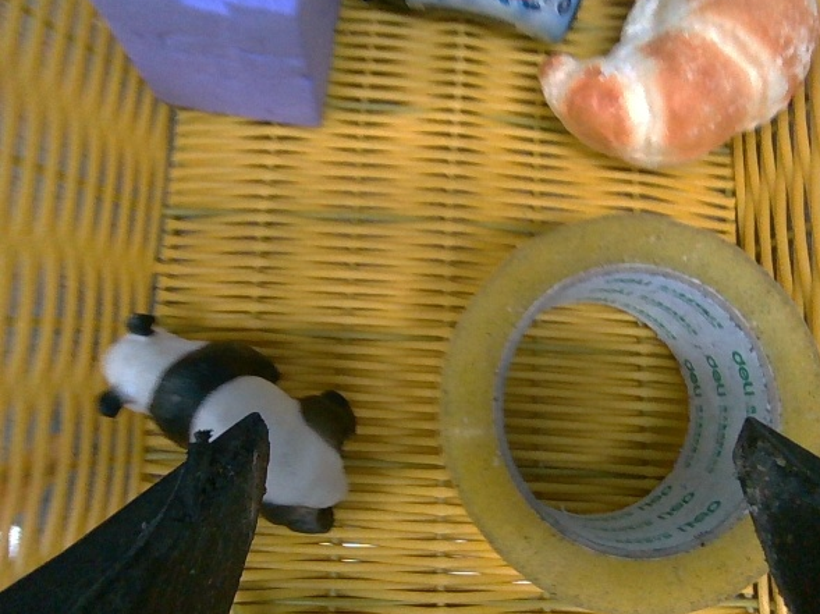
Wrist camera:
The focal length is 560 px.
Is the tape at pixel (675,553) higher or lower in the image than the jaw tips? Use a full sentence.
The tape at pixel (675,553) is lower in the image.
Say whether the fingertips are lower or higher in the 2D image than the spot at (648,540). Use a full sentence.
In the 2D image, the fingertips appear higher than the spot at (648,540).
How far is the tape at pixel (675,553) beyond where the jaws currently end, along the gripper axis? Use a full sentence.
Moving straight along its axis, the tool tip reaches the level of the tape after 1.9cm.
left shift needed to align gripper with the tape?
nope
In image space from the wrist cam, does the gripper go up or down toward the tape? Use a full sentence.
Aiming the end effector at the tape requires, in the camera image, a move down.
